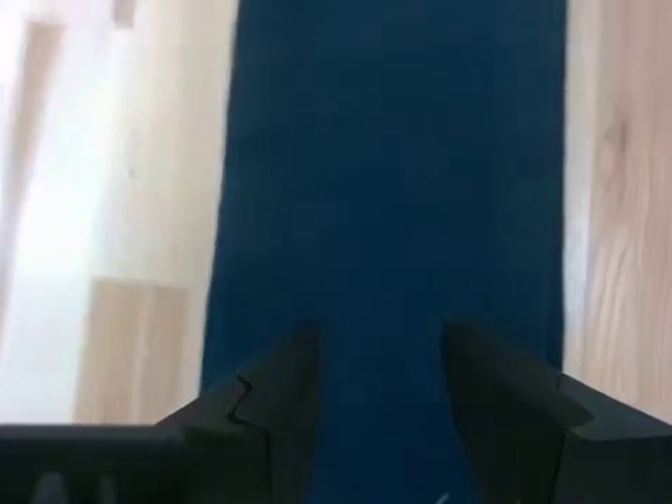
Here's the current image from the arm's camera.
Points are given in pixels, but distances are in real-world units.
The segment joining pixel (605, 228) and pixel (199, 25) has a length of 6.6 inches.
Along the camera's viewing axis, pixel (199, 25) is 6.9 inches out.
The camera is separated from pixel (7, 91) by 7.1 inches.
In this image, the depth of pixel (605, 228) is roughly 6.1 inches.
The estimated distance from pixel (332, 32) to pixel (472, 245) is 3.6 inches.
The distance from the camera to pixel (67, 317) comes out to 6.7 inches.
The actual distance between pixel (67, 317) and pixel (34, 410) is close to 1.4 inches.
